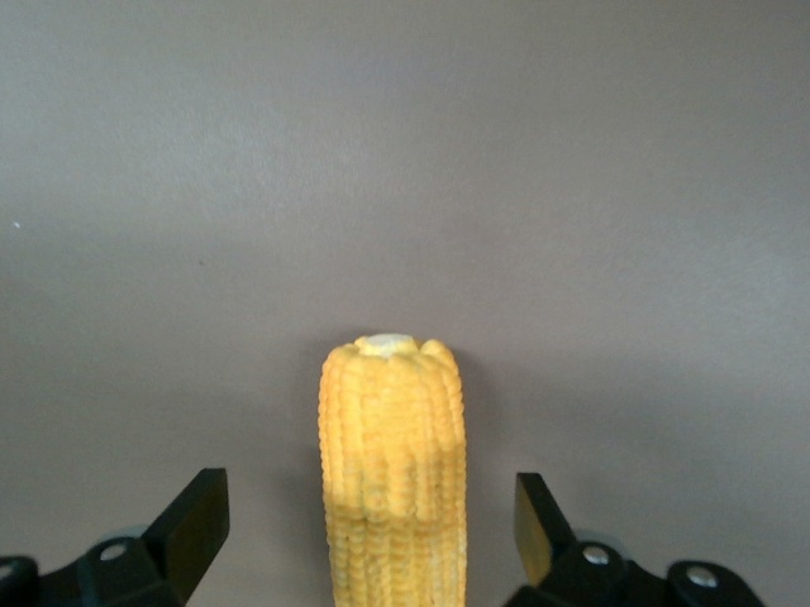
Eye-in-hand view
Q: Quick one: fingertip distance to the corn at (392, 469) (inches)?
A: Close to 0.5 inches.
